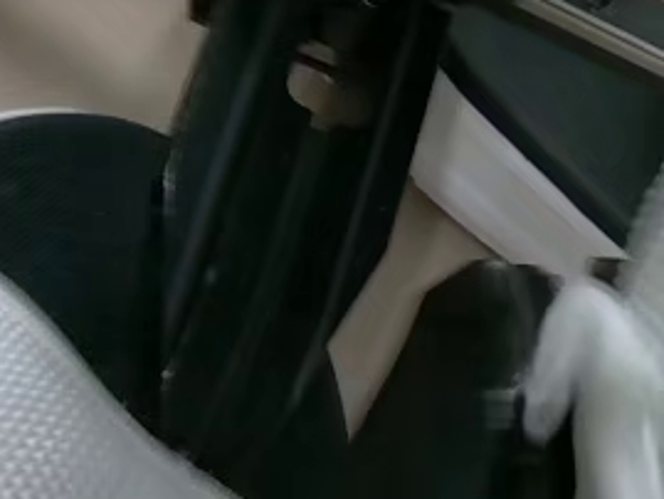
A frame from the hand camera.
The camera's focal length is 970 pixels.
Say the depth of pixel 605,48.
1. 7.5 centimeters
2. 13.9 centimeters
2.
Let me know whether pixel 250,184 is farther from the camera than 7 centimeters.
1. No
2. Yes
2.
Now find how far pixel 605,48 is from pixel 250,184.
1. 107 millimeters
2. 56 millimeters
2.
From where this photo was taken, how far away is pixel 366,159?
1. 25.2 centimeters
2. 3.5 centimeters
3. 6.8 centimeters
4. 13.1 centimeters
4.
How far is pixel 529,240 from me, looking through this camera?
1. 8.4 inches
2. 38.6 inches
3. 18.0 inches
1.
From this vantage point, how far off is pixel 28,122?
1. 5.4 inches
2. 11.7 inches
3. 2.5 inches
1.
